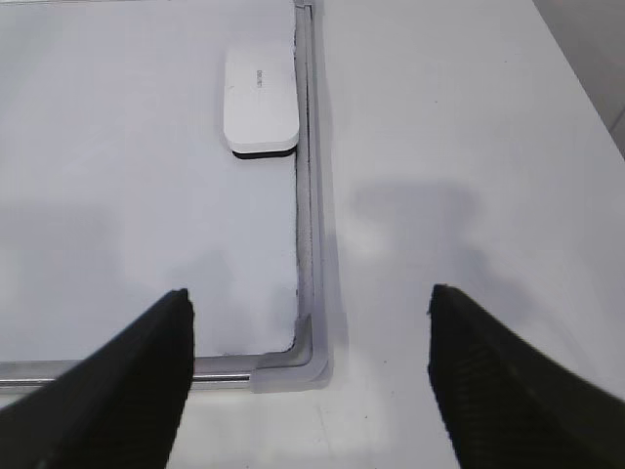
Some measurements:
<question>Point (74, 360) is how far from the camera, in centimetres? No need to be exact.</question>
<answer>It's about 31 cm away.</answer>
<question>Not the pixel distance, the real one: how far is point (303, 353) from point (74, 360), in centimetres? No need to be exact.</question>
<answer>Around 14 cm, point to point.</answer>
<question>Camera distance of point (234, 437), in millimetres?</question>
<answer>288 mm, roughly.</answer>
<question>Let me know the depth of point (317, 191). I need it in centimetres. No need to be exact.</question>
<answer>Estimated at 40 cm.</answer>
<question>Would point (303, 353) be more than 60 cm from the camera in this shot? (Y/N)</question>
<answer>N</answer>
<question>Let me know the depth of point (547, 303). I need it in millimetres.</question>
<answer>I'd say 344 mm.</answer>
